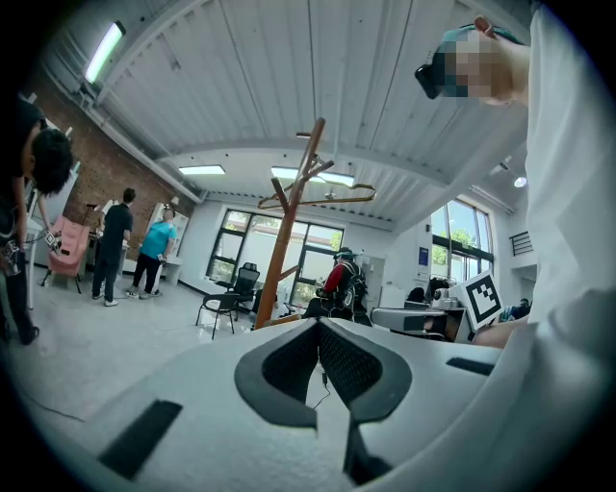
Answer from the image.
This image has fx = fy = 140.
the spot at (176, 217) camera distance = 318 cm
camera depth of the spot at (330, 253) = 360 cm
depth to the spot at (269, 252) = 377 cm
